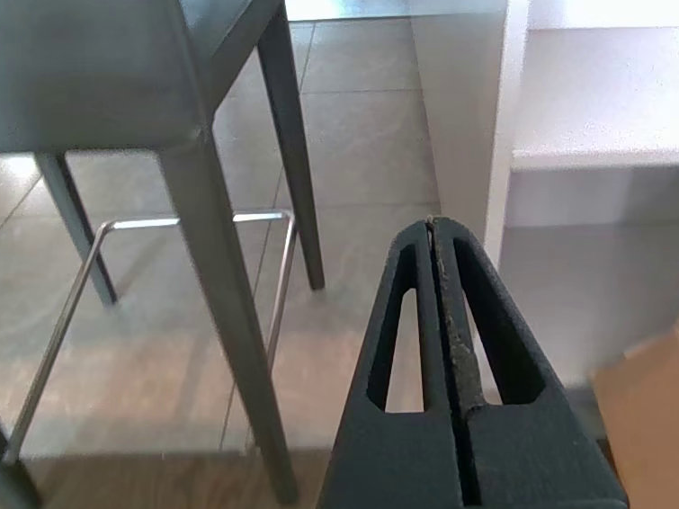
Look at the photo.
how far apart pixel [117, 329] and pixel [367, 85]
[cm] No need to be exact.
107
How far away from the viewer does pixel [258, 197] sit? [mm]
1359
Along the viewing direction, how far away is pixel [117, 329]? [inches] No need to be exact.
42
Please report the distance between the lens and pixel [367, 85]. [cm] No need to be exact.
176
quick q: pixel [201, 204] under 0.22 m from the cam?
no
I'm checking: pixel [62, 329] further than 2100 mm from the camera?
no
